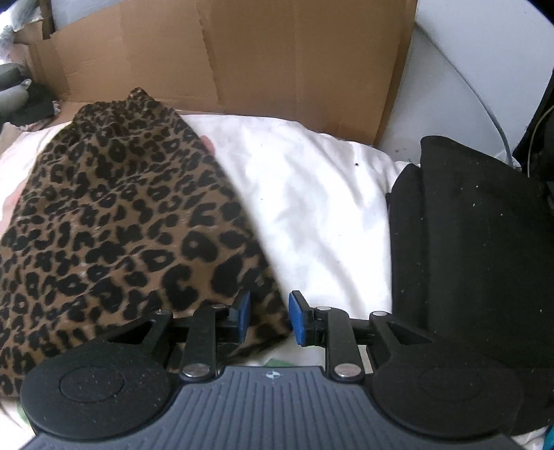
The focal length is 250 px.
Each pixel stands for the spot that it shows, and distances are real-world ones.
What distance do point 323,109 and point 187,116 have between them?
0.622 feet

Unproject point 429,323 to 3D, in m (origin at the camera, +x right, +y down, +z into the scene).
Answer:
(0.101, 0.059, 0.135)

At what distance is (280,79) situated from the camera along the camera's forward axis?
0.888 feet

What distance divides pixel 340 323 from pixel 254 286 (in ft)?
0.296

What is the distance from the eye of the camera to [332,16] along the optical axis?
0.175 meters

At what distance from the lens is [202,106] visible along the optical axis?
0.362 meters

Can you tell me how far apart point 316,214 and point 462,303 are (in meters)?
0.137

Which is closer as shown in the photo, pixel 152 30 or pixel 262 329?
pixel 262 329

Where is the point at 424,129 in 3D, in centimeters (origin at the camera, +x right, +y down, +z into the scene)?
(18.9, -12.7, 26.0)

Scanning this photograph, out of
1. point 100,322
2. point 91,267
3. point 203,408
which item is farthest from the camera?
point 91,267

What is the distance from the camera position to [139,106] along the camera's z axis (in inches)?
12.13

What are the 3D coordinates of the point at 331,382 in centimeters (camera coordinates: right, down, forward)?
(1.4, 3.6, 5.1)

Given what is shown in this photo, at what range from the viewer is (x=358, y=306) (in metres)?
0.163

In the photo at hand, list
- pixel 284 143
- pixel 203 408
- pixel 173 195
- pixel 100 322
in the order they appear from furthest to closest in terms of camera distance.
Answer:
1. pixel 284 143
2. pixel 173 195
3. pixel 100 322
4. pixel 203 408

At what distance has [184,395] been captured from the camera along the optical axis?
4.5 centimetres

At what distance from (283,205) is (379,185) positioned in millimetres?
98

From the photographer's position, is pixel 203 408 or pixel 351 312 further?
pixel 351 312

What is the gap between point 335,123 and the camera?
293mm

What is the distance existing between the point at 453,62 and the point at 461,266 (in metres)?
0.225

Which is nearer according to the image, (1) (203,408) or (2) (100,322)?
(1) (203,408)

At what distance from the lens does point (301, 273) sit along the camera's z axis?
0.601ft

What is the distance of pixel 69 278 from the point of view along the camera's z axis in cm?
15.6

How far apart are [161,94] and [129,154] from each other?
198 mm
